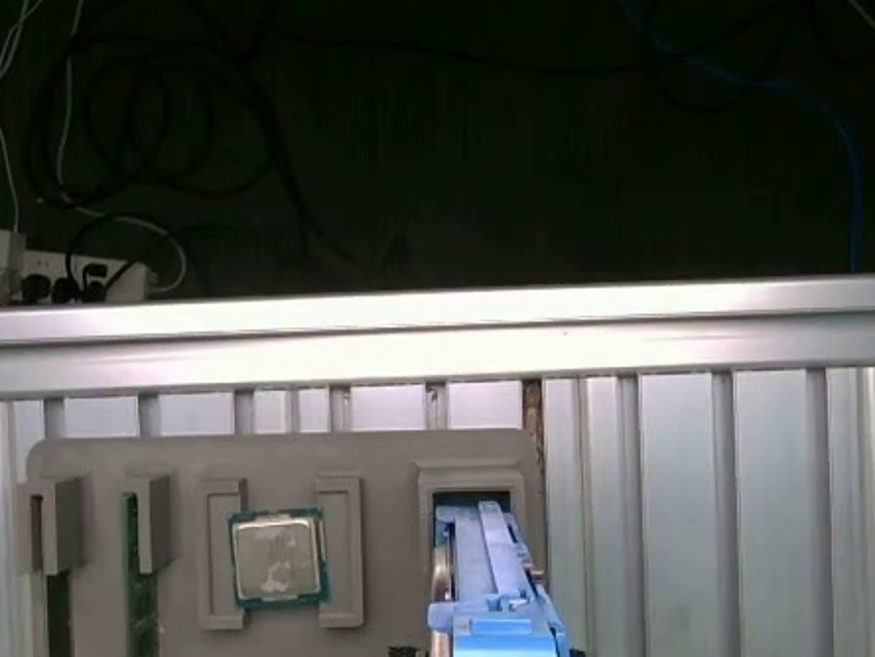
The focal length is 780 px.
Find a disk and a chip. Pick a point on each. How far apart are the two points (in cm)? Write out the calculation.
Disk: at (491, 575), depth ≈ 18.3 cm
Chip: at (278, 559), depth ≈ 30.4 cm
Gap across the image ≈ 8.1 cm
Depth gap = 30.4 - 18.3 = 12.1 cm
Distance = sqrt(gap across the image^2 + depth gap^2) = sqrt(8.1^2 + 12.1^2) = 14.6 cm
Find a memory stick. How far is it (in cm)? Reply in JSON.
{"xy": [138, 634], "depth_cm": 29.7}
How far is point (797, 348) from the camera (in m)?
0.33
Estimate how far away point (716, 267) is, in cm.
116.6
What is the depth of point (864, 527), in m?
0.33
